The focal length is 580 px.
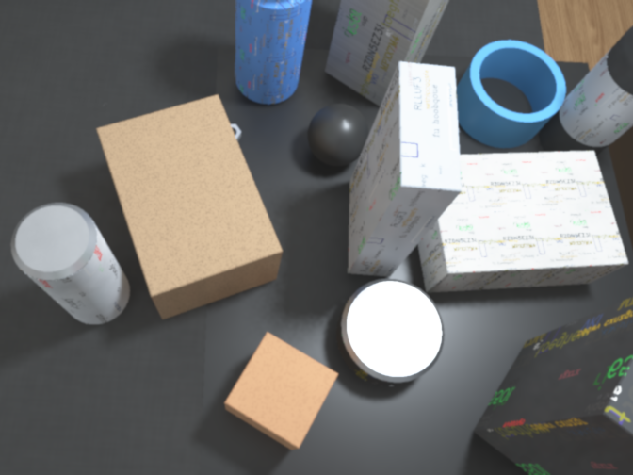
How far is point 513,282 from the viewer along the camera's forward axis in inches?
20.29

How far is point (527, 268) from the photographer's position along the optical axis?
1.571 feet

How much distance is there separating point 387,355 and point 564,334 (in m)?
0.133

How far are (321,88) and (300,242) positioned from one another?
17.0 centimetres

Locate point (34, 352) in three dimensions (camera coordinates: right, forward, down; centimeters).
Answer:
(-22.9, 45.9, 9.3)

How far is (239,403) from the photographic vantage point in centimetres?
41.3

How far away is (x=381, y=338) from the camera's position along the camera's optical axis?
46.5 cm

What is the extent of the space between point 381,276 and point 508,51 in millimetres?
261

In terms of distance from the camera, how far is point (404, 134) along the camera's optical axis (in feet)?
1.208

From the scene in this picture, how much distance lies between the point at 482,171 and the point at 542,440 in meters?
0.221

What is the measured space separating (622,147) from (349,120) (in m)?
0.727

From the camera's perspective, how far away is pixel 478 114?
560mm

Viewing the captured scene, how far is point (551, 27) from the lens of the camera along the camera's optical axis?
1503 mm

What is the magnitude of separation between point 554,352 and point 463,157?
0.578ft

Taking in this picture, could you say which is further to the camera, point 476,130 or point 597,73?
point 476,130

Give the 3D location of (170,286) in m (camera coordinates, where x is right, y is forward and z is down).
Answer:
(-0.106, 0.418, 0.036)

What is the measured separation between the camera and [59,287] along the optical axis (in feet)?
1.211

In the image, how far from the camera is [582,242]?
49.4cm

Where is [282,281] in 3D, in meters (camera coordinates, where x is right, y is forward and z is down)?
(-0.030, 0.508, 0.039)
